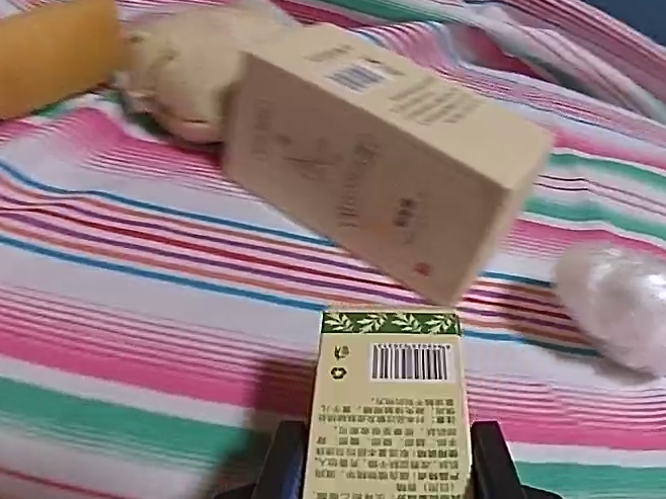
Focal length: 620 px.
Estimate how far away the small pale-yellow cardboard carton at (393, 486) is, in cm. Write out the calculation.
Actual size ≈ 2.9 cm
Edges: (303, 484), (470, 488)
Size in the image = √((470 - 303)² + (488 - 484)²) = 167 px
Distance = focal length · actual size / size in the image = 620 · 2.9 / 167 = 10.8 cm
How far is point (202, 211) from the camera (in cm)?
20.1
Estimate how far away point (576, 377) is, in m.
0.19
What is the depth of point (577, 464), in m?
0.17
